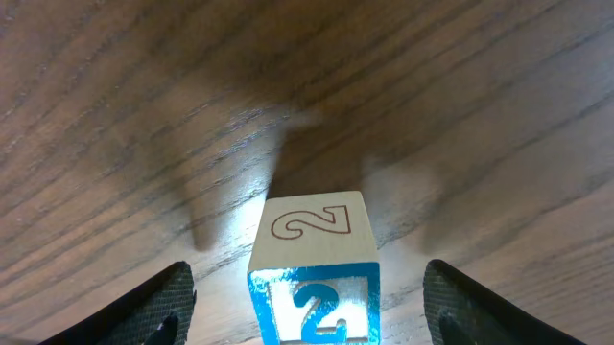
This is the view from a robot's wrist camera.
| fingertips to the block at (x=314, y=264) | 3.2 cm |
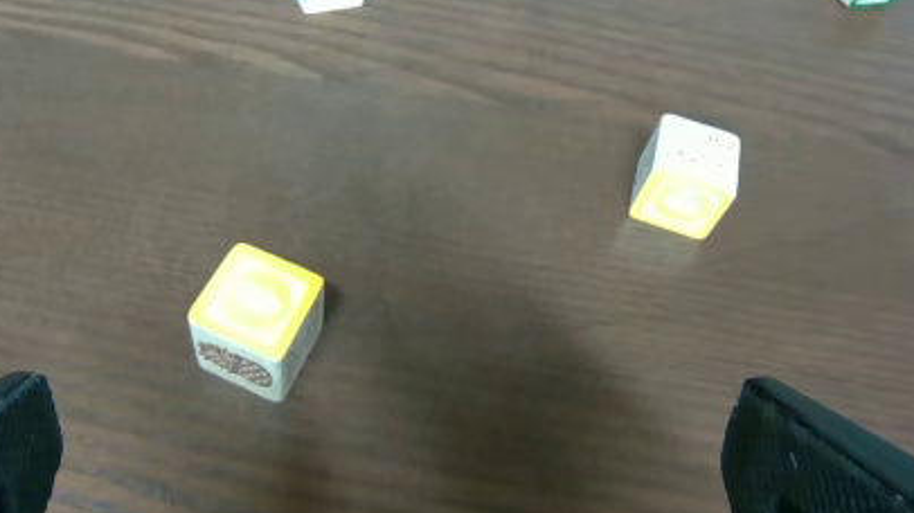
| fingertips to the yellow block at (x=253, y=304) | 11.8 cm |
